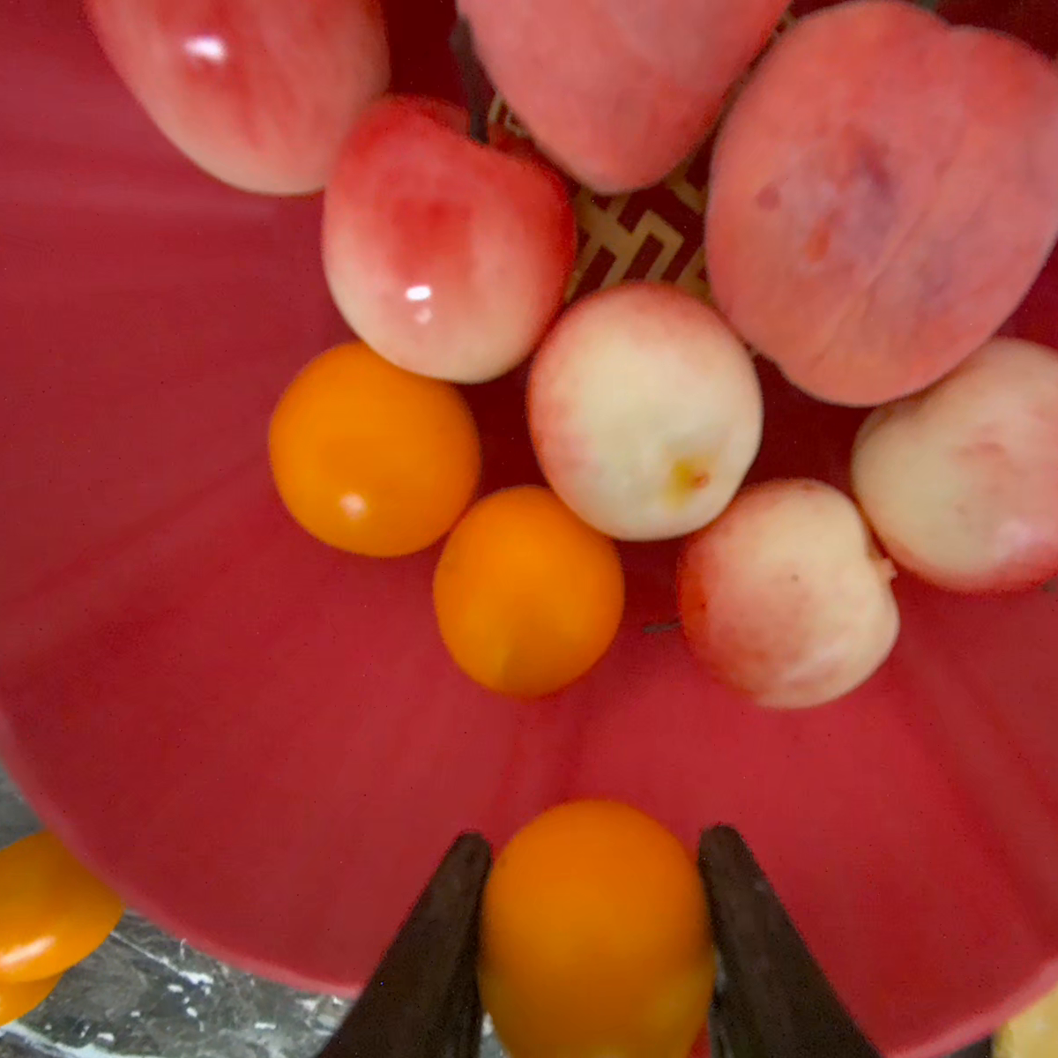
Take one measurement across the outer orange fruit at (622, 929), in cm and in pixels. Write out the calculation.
Physical size ≈ 3.0 cm
Edges: (481, 929), (709, 929)
Size in the image = 709 - 481 = 228 px
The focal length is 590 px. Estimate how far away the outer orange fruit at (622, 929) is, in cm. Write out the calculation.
Depth = focal length · physical size / size in the image = 590 · 3.0 / 228 = 7.8 cm
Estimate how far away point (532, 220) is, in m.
0.077
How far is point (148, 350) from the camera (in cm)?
9.9
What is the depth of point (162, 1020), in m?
0.193
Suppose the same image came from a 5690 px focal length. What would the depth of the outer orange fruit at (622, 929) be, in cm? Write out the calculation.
Depth = focal length · physical size / size in the image = 5690 · 3.0 / 228 = 74.9 cm
